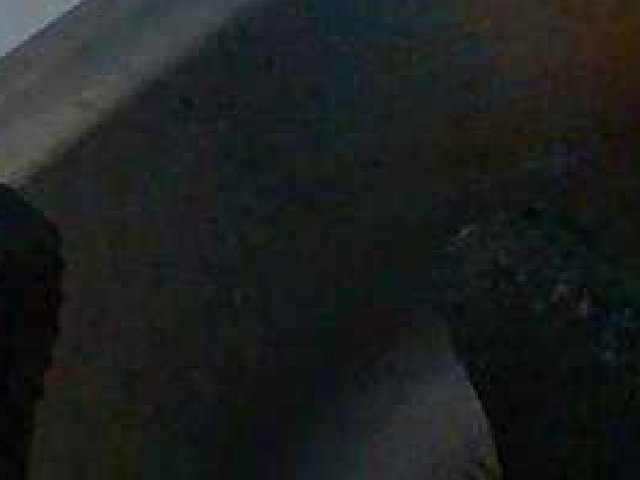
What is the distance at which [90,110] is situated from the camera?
8.53 inches

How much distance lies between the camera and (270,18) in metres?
0.252

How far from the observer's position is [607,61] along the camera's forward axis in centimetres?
28.7

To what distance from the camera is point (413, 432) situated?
31.9 cm

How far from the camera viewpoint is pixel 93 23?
0.790 ft

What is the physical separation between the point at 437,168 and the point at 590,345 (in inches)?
8.72

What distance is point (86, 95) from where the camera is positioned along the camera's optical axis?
0.714 ft

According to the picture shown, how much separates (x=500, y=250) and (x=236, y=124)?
6.40 inches

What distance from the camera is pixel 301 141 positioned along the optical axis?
0.267 meters

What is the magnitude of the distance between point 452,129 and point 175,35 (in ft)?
0.313

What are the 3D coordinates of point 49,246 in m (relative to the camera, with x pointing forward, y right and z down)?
(0.095, -0.027, 0.001)

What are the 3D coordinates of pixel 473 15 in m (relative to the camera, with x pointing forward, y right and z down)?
(0.280, 0.043, -0.064)

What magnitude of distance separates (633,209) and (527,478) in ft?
0.792

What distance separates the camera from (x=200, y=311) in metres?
0.253

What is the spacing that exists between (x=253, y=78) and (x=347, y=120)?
3.6cm

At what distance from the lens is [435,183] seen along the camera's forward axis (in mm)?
300

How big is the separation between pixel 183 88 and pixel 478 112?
9.8 centimetres

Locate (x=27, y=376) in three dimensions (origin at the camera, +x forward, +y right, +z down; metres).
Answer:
(0.085, -0.026, 0.012)
